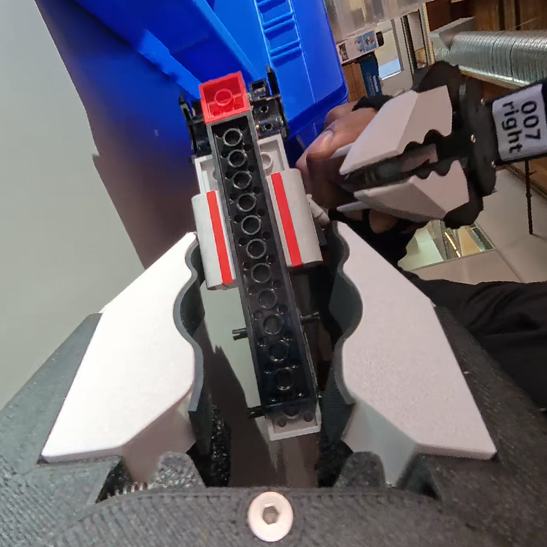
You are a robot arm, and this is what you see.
Query: Range to pixel column 55, row 37? Answer in centimeters. Reply in plain English.
Result: Maybe 14.3 centimeters.
Query: What's the depth to the long lego model @ column 257, row 257? Answer in centimeters. Reply in plain English.
Result: The long lego model @ column 257, row 257 sits about 11.6 centimeters away.
Query: Checking: how far is pixel column 321, row 156 from my camera right now? Answer in centimeters. Reply in plain English.
Result: Roughly 20.2 centimeters.
